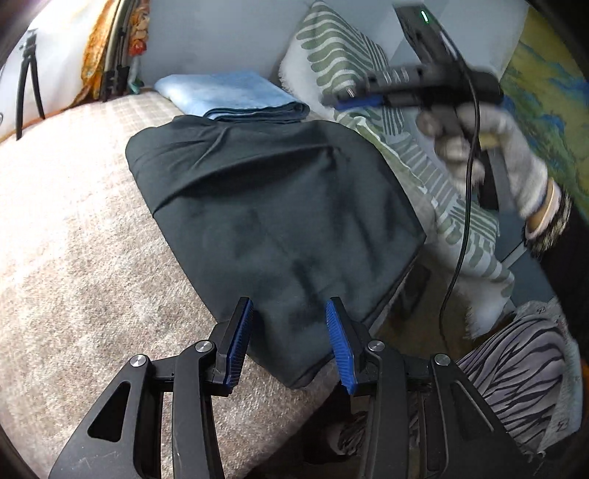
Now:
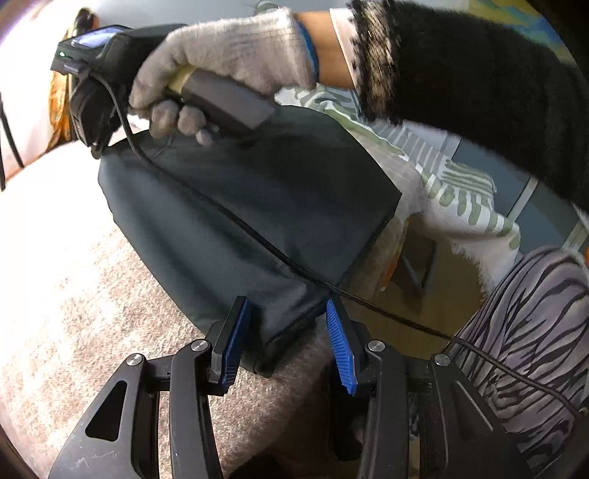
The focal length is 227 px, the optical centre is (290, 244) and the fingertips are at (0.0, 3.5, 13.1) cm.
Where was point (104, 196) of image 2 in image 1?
[129, 168]
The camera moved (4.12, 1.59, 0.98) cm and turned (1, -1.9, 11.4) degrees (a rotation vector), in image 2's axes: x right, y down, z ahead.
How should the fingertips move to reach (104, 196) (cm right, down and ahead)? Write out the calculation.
In image 1: (129, 168)
Lens distortion: too large to triangulate
Estimated depth ≈ 17.0 cm
Right of the camera ≈ -19.0 cm
Down from the camera ≈ -4.9 cm
From the fingertips = (right, down, depth) − fingertips = (-19.0, -4.9, 17.0) − (0.0, 3.5, 13.1) = (-19.0, -8.4, 3.9) cm
Would the fingertips close on that exact spot? no
